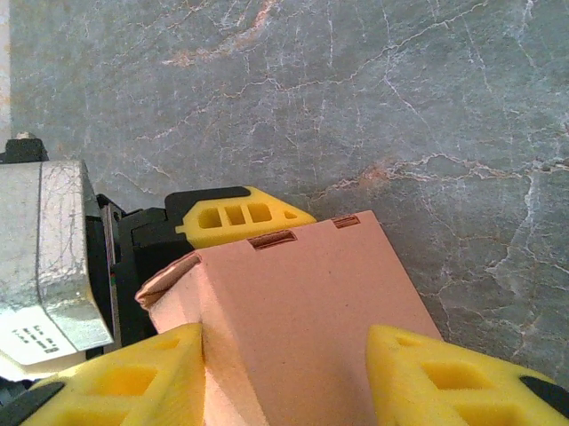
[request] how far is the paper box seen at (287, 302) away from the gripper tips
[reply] ~1 cm
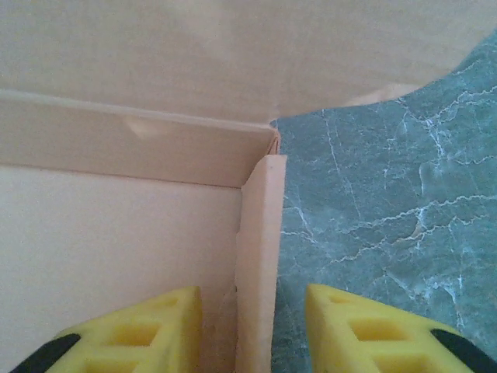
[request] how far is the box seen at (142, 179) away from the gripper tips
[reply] ~6 cm
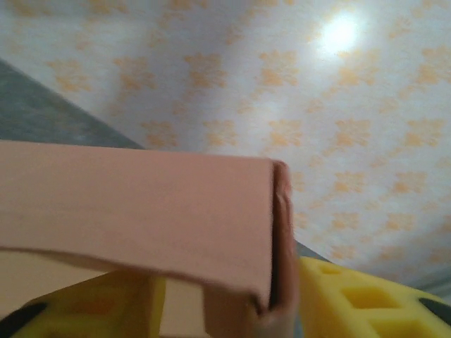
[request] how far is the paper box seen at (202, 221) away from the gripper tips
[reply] ~2 cm
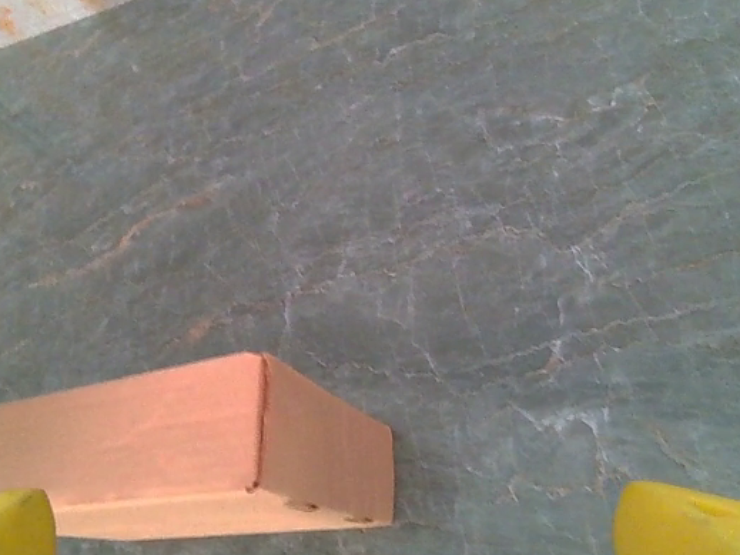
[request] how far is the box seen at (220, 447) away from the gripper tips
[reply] ~7 cm
